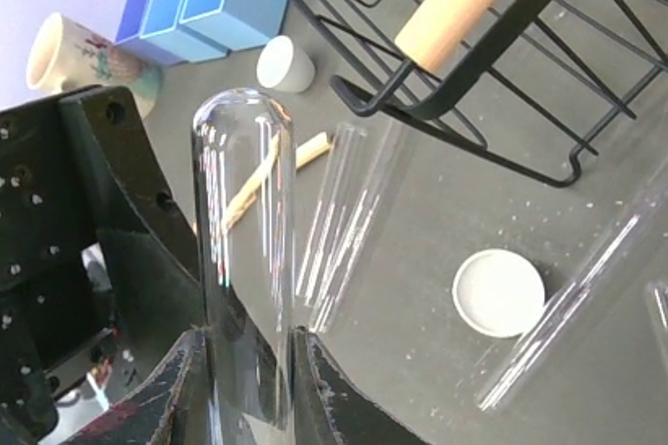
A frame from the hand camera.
<question>What is the true 3D distance from the rack at [605, 25] to the small white round disc at [496, 286]?</question>
<answer>roughly 167 mm</answer>
<question>the small white round disc, width</question>
<answer>roughly 52 mm</answer>
<question>Camera distance of the small white round disc?</question>
<answer>roughly 374 mm</answer>
